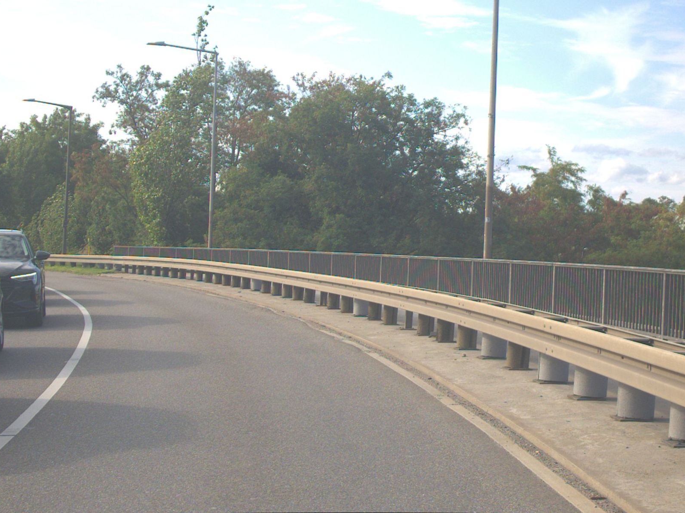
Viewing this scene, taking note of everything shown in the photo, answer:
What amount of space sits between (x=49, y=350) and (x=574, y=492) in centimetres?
1161

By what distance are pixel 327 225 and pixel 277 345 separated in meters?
41.2

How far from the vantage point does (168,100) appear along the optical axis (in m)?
70.0

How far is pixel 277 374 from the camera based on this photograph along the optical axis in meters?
15.5

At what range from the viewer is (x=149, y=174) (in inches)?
2563

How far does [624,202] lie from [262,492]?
5963cm

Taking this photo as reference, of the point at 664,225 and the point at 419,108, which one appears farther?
the point at 664,225

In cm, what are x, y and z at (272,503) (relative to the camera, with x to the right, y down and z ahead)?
(-39, 139, 828)

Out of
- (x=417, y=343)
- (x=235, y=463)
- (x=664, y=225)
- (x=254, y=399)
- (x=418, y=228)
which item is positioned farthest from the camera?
(x=664, y=225)

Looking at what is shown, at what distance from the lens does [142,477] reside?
9.26m

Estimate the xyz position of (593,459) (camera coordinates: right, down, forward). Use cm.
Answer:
(161, 129, 940)

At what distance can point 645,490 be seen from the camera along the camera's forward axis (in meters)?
8.35

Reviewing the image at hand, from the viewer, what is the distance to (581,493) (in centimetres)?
864

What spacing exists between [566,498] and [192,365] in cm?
892

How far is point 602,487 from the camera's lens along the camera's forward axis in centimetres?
866

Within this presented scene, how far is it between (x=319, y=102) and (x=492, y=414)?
45.9 meters

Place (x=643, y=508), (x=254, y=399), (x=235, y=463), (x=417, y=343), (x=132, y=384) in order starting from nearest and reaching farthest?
(x=643, y=508), (x=235, y=463), (x=254, y=399), (x=132, y=384), (x=417, y=343)

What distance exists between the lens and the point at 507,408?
12.1 meters

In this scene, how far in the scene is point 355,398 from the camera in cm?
1355

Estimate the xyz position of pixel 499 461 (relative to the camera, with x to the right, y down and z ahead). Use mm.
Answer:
(1053, 1370, 9845)

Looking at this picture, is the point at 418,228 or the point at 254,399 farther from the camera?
the point at 418,228

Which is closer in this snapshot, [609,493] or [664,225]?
[609,493]

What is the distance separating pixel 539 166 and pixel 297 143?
19205 mm
